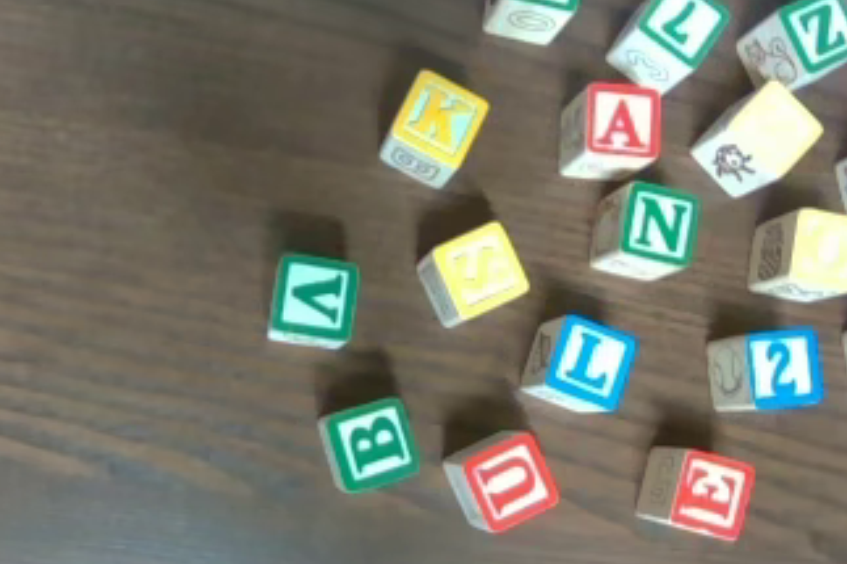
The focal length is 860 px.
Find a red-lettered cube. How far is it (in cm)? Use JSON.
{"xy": [499, 476], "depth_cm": 32.4}
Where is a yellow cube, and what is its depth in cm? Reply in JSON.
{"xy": [470, 271], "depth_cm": 32.8}
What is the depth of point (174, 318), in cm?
34.7
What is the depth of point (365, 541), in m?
0.349
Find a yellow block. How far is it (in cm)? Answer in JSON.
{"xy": [774, 121], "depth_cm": 34.0}
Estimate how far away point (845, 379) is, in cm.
36.9
